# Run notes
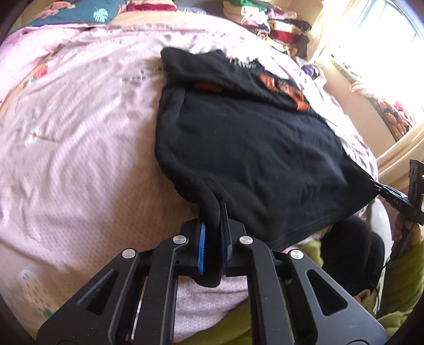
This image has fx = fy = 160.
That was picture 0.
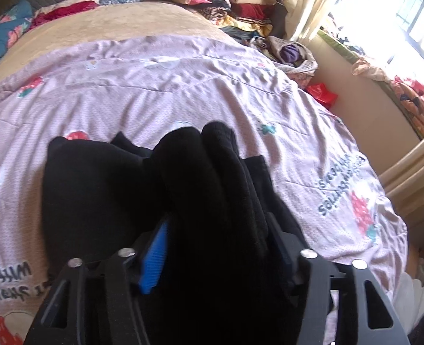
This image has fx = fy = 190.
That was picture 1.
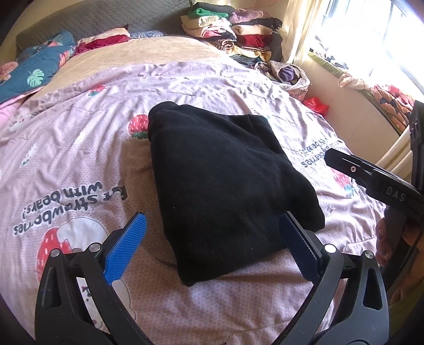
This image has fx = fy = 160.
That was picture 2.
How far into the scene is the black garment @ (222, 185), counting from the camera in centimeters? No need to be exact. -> Approx. 16 centimetres.
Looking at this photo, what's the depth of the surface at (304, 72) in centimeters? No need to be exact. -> Approx. 120 centimetres.
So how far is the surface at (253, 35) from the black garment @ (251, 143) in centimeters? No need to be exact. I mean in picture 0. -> Approx. 123 centimetres.
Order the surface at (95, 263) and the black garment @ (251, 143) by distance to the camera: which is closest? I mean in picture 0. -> The surface at (95, 263).
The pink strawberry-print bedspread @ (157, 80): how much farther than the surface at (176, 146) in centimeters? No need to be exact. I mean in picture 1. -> Approx. 17 centimetres.
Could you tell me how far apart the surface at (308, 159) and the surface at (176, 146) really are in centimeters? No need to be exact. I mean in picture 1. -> Approx. 25 centimetres.
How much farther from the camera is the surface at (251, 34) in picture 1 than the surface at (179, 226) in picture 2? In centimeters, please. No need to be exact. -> 107 centimetres.
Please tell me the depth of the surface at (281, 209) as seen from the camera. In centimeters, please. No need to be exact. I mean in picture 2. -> Approx. 18 centimetres.
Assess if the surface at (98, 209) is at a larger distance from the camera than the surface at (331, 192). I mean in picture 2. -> No.
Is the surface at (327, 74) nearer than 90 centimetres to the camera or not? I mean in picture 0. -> No.
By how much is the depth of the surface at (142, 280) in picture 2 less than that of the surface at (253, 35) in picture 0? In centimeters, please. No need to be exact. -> 77 centimetres.
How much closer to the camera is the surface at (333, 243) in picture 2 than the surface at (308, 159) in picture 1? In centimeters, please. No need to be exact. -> 9 centimetres.
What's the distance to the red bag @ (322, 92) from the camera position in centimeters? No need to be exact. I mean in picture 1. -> Approx. 122 centimetres.
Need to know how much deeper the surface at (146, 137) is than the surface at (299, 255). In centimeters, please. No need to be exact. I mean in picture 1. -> Approx. 15 centimetres.
